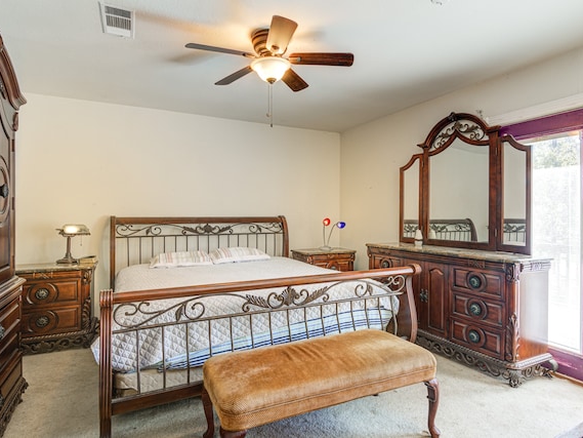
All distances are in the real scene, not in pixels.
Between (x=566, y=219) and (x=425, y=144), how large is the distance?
1584 millimetres

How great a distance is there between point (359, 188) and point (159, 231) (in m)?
2.86

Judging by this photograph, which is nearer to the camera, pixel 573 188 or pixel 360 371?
pixel 360 371

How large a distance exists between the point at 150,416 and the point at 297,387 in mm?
1233

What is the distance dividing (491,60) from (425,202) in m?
1.56

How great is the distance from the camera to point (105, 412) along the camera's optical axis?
6.04 feet

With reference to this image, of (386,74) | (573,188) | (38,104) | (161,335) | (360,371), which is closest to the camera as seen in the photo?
(360,371)

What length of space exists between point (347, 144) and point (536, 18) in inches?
128

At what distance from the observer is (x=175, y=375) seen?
7.28 feet

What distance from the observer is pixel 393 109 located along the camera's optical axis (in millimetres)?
4281

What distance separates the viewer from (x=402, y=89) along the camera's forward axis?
3619mm

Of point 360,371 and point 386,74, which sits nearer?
point 360,371

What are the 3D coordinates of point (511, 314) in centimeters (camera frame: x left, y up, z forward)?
(-172, -74, 260)

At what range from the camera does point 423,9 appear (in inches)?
86.7

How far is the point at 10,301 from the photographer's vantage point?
2.27m

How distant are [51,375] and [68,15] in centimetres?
276

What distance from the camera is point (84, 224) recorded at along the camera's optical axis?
412cm

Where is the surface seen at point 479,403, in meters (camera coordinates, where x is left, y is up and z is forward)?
(-1.32, -1.30, 2.36)

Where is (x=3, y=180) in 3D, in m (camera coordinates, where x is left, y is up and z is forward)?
(1.83, 0.25, 2.27)

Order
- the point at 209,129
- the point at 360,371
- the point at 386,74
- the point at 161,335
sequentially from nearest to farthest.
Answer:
the point at 360,371, the point at 161,335, the point at 386,74, the point at 209,129

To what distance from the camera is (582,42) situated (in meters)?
2.52

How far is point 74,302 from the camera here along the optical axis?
350 centimetres
